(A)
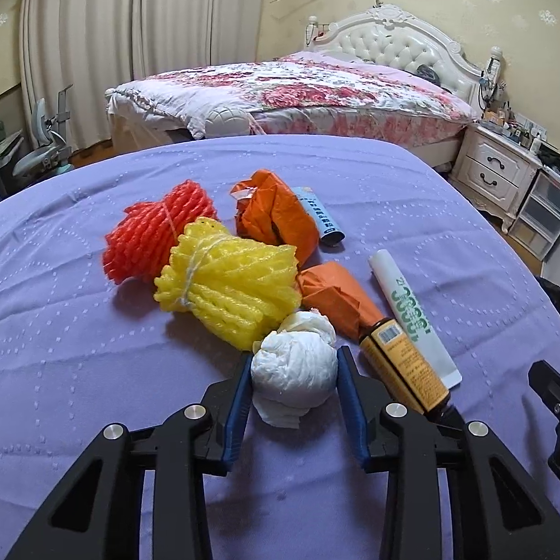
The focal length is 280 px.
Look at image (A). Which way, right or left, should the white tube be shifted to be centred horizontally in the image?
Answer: left
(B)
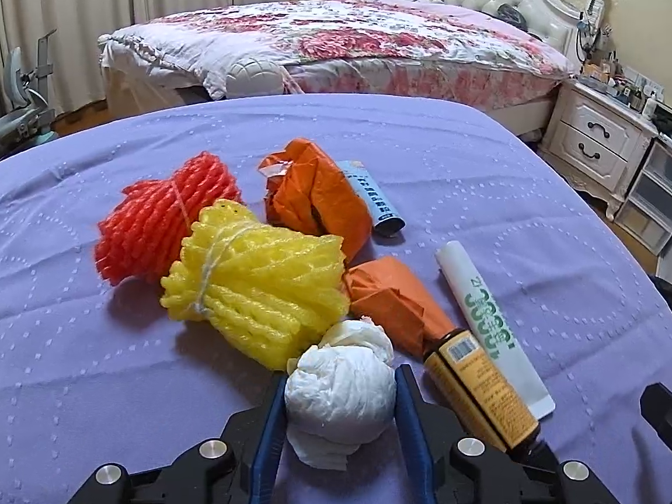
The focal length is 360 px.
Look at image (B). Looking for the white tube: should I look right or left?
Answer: right
